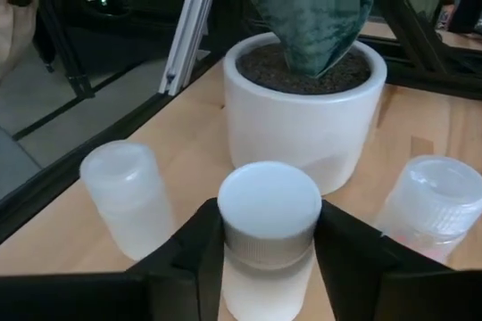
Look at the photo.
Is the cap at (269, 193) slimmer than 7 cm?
Yep.

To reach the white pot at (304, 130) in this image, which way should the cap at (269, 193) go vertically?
Up.

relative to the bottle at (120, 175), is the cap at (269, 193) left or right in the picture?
Right.

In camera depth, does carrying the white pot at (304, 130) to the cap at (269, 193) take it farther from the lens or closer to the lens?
Closer.

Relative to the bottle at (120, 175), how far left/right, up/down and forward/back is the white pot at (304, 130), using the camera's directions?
Right 8.4 cm / up 2.2 cm / forward 2.6 cm.

